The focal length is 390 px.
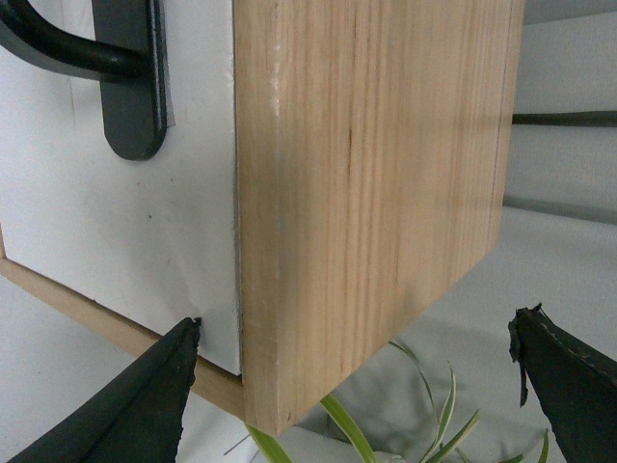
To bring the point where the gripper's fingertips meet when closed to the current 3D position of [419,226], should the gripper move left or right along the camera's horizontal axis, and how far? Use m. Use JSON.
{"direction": "right", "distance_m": 0.035}

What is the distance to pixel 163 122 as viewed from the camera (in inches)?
3.75

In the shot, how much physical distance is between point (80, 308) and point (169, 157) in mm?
87

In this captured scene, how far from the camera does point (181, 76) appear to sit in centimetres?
8.9

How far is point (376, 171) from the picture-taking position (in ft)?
0.369

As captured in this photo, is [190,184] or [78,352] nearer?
[190,184]

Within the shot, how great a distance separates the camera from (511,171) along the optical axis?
1.066ft

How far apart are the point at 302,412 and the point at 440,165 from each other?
0.369 feet

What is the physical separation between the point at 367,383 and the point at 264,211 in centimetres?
43.7

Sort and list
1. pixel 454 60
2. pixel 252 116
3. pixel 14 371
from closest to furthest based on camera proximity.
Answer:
pixel 252 116
pixel 454 60
pixel 14 371

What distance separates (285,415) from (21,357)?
0.714 feet

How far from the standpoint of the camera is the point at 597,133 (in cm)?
28.4

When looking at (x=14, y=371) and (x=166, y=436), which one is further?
(x=14, y=371)

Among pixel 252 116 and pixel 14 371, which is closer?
pixel 252 116

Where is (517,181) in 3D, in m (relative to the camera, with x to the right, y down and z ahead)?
(0.177, -0.046, 0.324)

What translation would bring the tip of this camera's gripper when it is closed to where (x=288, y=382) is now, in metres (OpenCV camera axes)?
(-0.013, 0.012, -0.010)

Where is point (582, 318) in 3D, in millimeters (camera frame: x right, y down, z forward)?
(227, 68, 315)

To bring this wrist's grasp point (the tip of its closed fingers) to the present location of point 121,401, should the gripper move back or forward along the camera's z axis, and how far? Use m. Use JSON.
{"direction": "back", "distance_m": 0.031}

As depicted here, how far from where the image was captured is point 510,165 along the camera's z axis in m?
0.325

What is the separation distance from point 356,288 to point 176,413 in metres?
0.056

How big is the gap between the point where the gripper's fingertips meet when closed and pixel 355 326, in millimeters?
16

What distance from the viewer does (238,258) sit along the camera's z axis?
88 mm

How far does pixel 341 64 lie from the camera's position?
91mm

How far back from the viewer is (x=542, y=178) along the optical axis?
0.311 m

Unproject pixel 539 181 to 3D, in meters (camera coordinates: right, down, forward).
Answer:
(0.189, -0.045, 0.313)

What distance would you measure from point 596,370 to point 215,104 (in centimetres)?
9.5

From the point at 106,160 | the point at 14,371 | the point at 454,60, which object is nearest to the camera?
the point at 106,160
